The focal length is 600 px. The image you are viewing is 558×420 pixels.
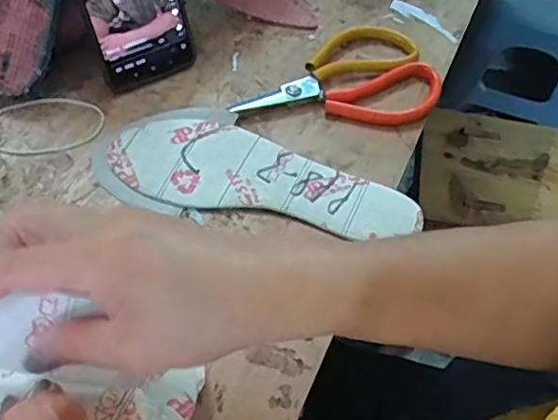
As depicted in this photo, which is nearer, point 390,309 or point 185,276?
point 185,276

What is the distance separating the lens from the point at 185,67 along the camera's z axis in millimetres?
503

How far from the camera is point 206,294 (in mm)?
254

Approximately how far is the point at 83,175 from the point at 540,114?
1242 mm

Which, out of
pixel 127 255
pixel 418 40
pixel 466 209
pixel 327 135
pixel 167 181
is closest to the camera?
pixel 127 255

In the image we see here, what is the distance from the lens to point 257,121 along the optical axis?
478mm

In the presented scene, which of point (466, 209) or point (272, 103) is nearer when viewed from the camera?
point (272, 103)

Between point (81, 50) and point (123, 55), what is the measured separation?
0.04m

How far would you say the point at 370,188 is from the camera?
44.5cm

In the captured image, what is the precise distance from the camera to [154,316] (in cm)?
24.8

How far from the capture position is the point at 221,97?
493mm

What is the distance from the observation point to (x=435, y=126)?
0.82 meters

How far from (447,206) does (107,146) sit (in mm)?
471

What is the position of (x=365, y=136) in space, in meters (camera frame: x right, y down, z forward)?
(0.069, -0.058, 0.478)

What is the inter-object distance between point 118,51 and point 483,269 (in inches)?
12.45

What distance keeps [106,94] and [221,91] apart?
0.09 metres

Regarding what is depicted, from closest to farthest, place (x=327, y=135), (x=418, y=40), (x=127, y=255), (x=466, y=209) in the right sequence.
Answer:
1. (x=127, y=255)
2. (x=327, y=135)
3. (x=418, y=40)
4. (x=466, y=209)

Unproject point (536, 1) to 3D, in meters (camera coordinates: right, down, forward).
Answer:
(0.532, -0.430, 1.242)

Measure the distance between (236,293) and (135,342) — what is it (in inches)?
1.84

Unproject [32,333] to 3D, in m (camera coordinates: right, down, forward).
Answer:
(-0.114, 0.057, 0.280)

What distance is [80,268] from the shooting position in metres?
0.24

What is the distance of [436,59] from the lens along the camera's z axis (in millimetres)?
529

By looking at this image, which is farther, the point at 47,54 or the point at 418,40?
the point at 418,40
